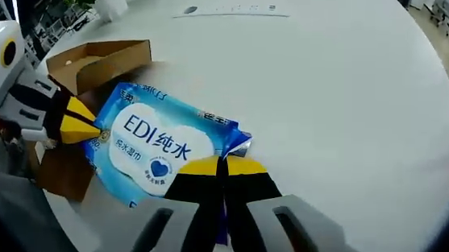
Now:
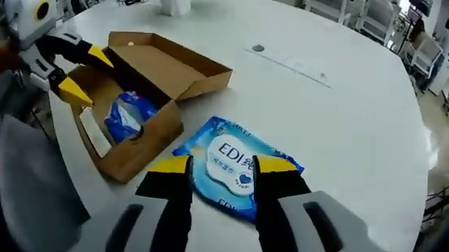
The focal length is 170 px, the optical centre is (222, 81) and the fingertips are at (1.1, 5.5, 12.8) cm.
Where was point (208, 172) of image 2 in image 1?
[111, 161]
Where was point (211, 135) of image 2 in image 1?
[118, 109]
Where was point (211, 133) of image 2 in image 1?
[118, 106]
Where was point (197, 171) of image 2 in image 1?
[102, 161]
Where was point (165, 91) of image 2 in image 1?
[72, 89]
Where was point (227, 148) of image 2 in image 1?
[135, 122]
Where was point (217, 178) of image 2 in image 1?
[120, 169]
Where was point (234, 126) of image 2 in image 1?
[144, 88]
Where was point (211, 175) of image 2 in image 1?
[114, 164]
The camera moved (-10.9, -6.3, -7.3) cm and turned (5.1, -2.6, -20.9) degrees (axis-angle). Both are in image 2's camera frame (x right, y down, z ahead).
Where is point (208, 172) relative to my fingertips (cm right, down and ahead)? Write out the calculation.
In image 1: (111, 161)
Lens distortion: too large to triangulate
Estimated depth ≈ 21.4 cm
Right of the camera ≈ -2.0 cm
Down from the camera ≈ 12.8 cm
Offset = (right, down, depth) − fingertips = (-2.0, 12.8, 21.4) − (1.1, 5.5, 12.8) = (-3.1, 7.3, 8.6) cm
Between the fingers? no
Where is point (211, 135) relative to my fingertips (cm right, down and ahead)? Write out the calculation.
In image 1: (118, 109)
Lens distortion: too large to triangulate
Estimated depth ≈ 26.1 cm
Right of the camera ≈ -1.7 cm
Down from the camera ≈ 8.6 cm
Offset = (right, down, depth) − fingertips = (-1.7, 8.6, 26.1) − (1.1, 5.5, 12.8) = (-2.8, 3.1, 13.3) cm
Between the fingers? no
